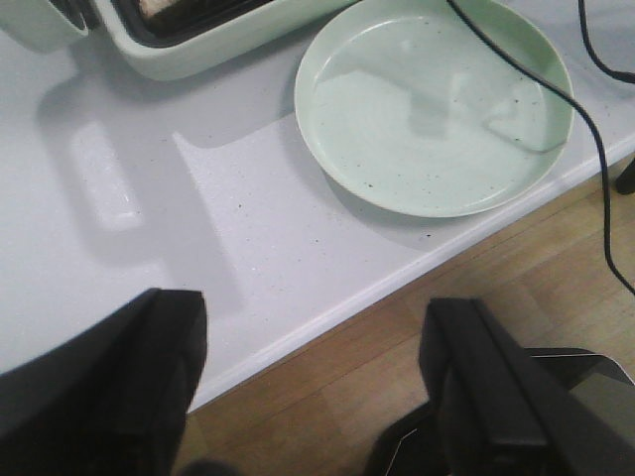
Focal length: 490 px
<question>Estimate the real-world distance between point (516, 192) and point (615, 127). Reply in plain English.</question>
<answer>97 mm</answer>
<question>Work out how far point (546, 297) is from point (62, 226). Reply in plain English.</question>
<answer>I'd say 1009 mm.</answer>
<question>What's the camera depth reading for point (332, 170)? Reply in plain English.</question>
<answer>The depth is 323 mm.</answer>
<question>700 mm: is point (62, 226) farther than that from the camera? Reply YES or NO.</question>
<answer>NO.</answer>
<question>Quick one: depth of point (319, 27)? Reply in plain English.</question>
<answer>Around 377 mm.</answer>
<question>Is the camera closer to point (615, 127) than to point (546, 297)? Reply YES or NO.</question>
<answer>YES.</answer>
